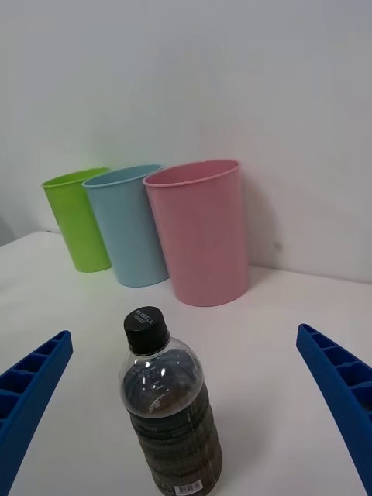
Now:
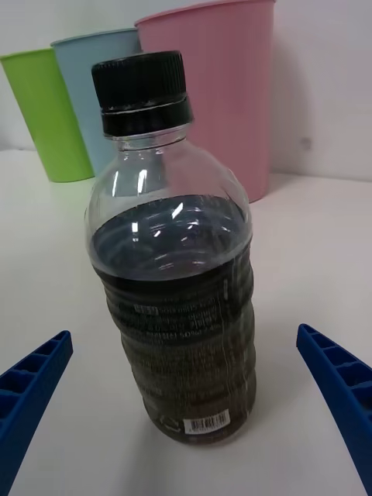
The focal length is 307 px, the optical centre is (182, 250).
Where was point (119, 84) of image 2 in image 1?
[136, 337]
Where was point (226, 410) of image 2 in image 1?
[199, 480]
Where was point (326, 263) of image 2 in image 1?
[283, 360]
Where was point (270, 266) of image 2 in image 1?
[242, 362]
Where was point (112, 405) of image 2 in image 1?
[132, 475]
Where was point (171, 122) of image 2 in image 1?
[158, 347]
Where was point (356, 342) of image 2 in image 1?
[292, 427]
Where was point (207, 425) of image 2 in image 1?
[188, 490]
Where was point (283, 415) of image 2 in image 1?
[238, 482]
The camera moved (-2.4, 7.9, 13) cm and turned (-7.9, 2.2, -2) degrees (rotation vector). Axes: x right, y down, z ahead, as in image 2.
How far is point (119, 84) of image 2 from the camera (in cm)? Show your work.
In image 1: (136, 337)
Lens distortion: small
With the camera's turn undone = (136, 337) rotated by (7.9, -2.2, 2) degrees = (123, 291)
Parallax in y = 291 − 84 = 207 px
Pixels from centre = 291 − 250 = 41 px
Depth = (focal length × move down − pixels from centre × move ahead) / parallax = (307 × 7.9 − 41 × 13) / 207 = (2425.3 − 533) / 207 = 1892.3 / 207 = 9.1 cm
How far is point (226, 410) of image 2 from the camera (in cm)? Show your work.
In image 1: (199, 480)
Lens distortion: too large to triangulate
Depth by eye ≈ 14.8 cm
